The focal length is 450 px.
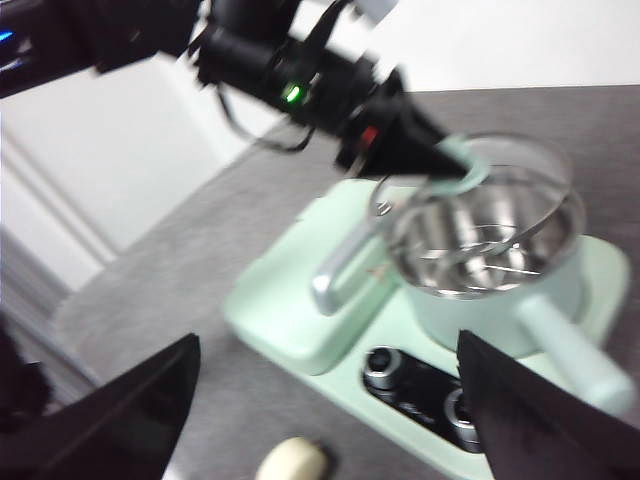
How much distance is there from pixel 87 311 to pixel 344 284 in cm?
55.8

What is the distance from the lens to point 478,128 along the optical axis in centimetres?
73.8

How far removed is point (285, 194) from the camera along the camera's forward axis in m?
0.825

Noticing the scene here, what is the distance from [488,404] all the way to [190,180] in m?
1.621

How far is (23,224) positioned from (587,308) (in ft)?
4.790

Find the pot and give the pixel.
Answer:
(500, 245)

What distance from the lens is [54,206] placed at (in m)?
1.363

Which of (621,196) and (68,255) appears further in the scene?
(68,255)

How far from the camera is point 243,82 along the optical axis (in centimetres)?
30.8

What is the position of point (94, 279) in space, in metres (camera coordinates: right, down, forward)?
(-0.446, 0.078, 0.866)

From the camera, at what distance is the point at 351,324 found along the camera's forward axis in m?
0.436

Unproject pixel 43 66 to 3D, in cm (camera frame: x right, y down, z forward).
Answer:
(-17.3, -10.5, 27.5)

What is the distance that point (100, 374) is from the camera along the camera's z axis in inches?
25.48

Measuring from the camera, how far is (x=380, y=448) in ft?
1.356

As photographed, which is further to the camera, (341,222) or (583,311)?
(341,222)

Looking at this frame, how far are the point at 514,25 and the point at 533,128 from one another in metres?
0.178

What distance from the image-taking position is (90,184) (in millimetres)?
1411

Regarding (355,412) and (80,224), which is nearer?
(355,412)
